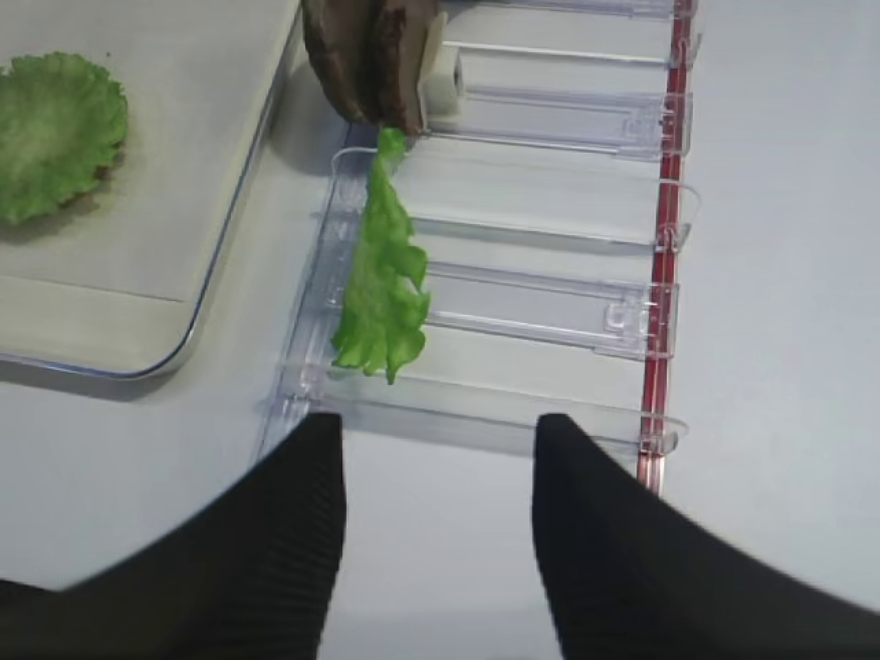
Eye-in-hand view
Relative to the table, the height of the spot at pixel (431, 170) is 0 in.
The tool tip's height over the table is 8 in.
